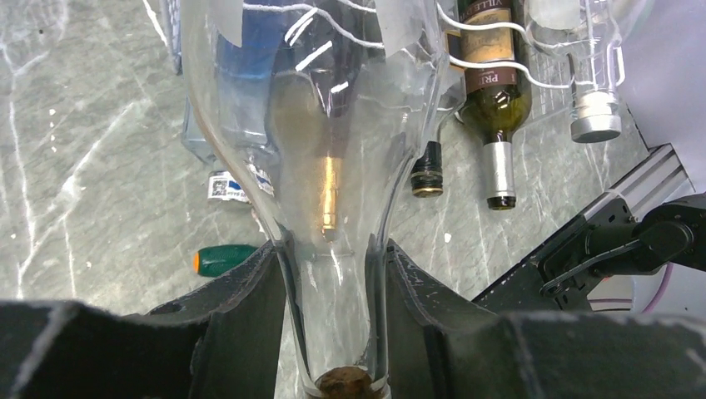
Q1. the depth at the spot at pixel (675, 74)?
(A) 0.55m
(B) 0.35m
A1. (A) 0.55m

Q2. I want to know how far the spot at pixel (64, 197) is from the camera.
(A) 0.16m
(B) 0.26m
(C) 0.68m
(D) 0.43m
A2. (B) 0.26m

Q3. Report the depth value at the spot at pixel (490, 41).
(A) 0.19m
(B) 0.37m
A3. (B) 0.37m

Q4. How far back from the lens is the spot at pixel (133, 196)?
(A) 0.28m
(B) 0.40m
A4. (A) 0.28m

